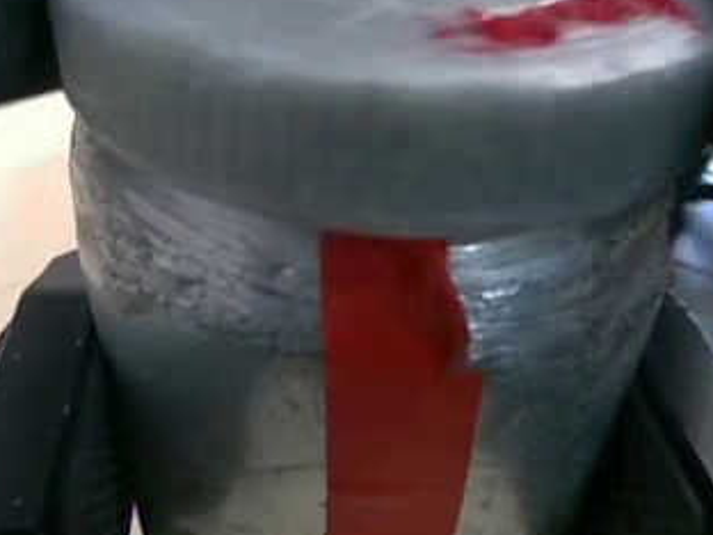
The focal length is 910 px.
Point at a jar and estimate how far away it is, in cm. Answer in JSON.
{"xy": [353, 433], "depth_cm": 6.0}
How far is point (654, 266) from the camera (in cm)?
6.2
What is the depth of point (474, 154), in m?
0.052
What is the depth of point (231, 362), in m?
0.061
